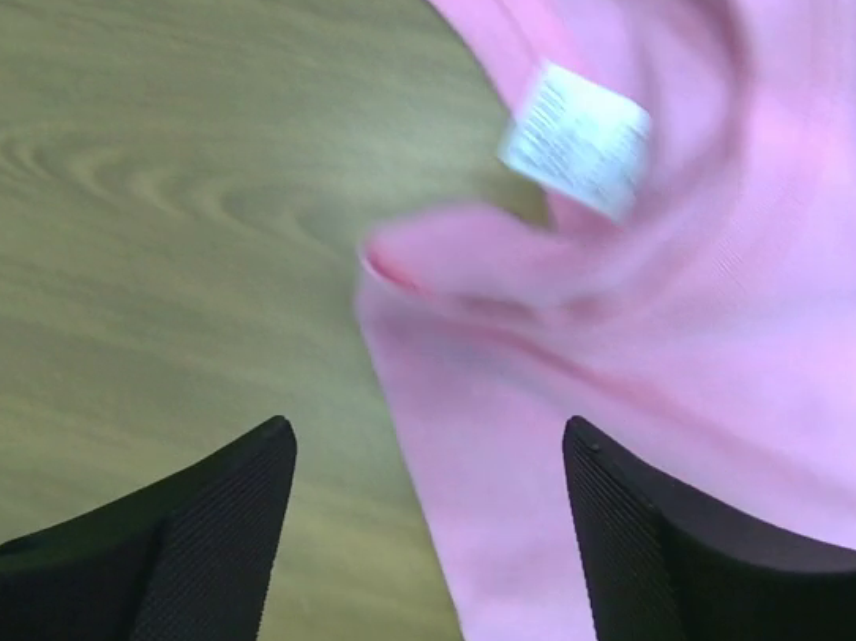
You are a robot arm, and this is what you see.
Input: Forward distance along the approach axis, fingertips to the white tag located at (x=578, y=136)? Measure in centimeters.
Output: 8.4 cm
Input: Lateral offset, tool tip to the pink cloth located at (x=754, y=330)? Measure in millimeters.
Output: 101 mm right
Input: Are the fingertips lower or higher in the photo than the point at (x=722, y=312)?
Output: lower
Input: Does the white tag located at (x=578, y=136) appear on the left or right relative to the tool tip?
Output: right
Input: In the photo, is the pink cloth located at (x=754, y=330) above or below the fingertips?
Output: above
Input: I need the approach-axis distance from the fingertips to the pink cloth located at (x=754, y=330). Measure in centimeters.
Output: 4.7 cm
